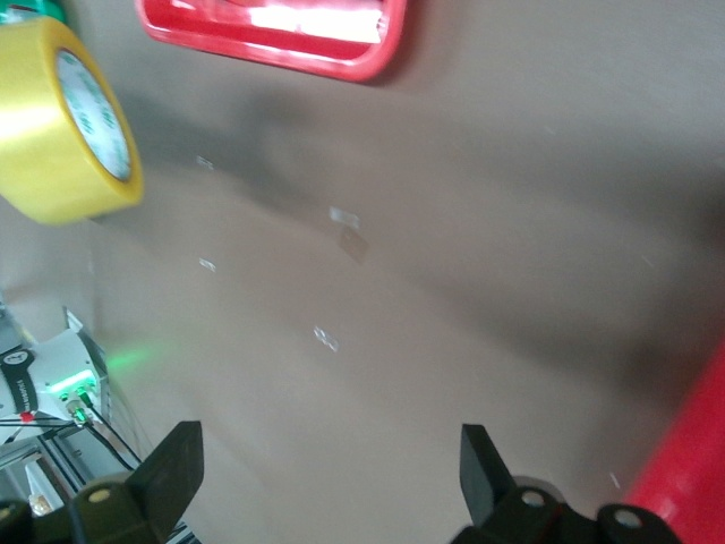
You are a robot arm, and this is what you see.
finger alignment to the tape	12.3 cm to the left, then 10.9 cm up
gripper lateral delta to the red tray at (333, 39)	1.1 cm to the left
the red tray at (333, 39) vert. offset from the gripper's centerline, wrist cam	21.5 cm up
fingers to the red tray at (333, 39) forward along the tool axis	18.8 cm
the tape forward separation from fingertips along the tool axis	4.7 cm
